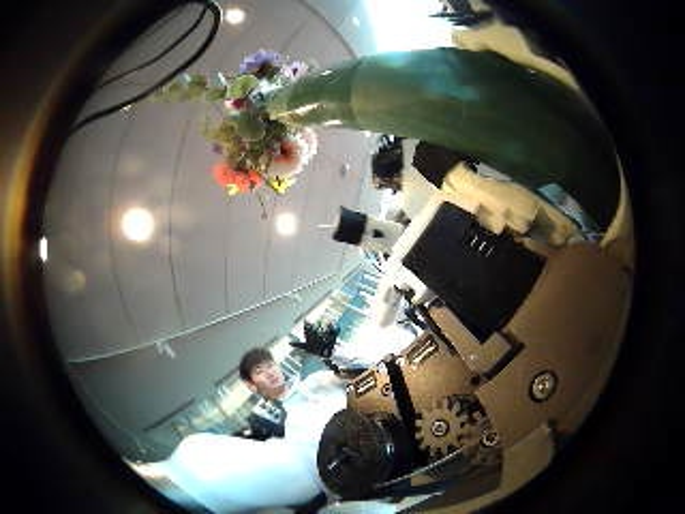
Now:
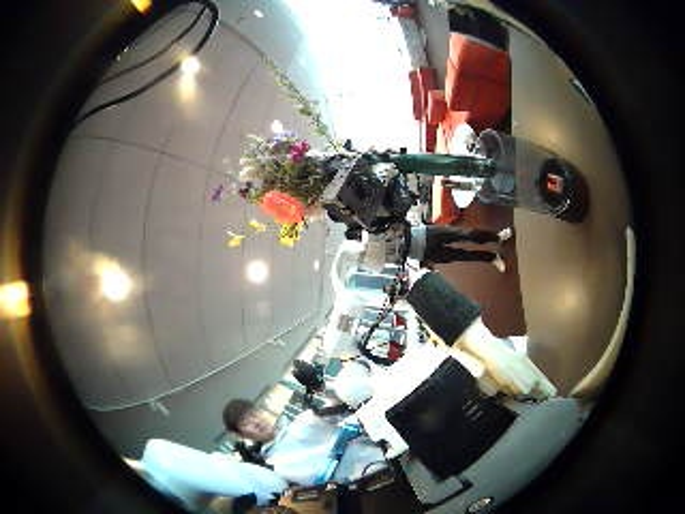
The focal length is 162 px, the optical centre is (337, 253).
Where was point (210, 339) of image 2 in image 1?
[232, 285]
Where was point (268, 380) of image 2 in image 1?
[279, 332]
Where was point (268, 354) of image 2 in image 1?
[284, 306]
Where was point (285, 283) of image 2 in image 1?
[312, 240]
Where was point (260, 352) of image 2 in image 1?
[276, 303]
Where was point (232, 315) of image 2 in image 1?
[256, 264]
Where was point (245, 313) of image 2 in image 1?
[269, 263]
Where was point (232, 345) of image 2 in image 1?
[251, 293]
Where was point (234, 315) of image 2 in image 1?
[258, 264]
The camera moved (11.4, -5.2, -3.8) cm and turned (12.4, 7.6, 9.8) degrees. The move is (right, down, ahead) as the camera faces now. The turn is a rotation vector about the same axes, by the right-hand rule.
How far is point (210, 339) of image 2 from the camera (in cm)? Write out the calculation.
Same point in image 1: (232, 285)
Lens distortion: too large to triangulate
Depth ≈ 137.1 cm
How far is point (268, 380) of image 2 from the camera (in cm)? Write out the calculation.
Same point in image 1: (279, 332)
Lens distortion: too large to triangulate
Depth ≈ 214.6 cm
